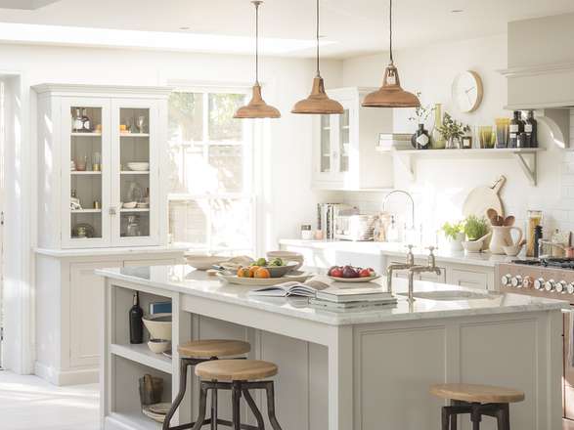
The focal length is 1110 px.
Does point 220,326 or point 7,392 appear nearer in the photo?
point 220,326

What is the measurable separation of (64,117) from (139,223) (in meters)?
0.99

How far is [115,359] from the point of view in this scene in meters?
6.56

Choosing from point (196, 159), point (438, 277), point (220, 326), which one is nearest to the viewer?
point (220, 326)

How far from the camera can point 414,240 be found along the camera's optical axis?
8.66 metres

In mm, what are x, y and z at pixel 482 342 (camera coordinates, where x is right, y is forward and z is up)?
(832, 4823, -542)

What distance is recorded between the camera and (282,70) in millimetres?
9447

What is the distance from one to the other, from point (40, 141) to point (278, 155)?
2098 millimetres

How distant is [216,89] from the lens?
923cm

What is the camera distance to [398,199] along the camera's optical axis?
8.92 m

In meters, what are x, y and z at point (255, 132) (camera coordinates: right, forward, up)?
(-0.27, 9.44, 0.70)

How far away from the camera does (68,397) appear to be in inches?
300

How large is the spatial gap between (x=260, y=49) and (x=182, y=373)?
418 centimetres

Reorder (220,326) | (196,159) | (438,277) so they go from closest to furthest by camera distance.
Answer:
(220,326)
(438,277)
(196,159)

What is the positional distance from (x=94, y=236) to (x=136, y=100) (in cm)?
108

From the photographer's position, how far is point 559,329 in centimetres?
500

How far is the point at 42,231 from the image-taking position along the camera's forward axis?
8307mm

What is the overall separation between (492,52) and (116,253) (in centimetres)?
309

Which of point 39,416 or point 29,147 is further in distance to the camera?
point 29,147

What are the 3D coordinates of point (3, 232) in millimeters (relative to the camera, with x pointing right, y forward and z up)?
(-2178, 8499, -130)

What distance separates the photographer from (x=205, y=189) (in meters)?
9.26

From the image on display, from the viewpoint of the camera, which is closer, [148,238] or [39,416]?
[39,416]

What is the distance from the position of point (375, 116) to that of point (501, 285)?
7.82ft
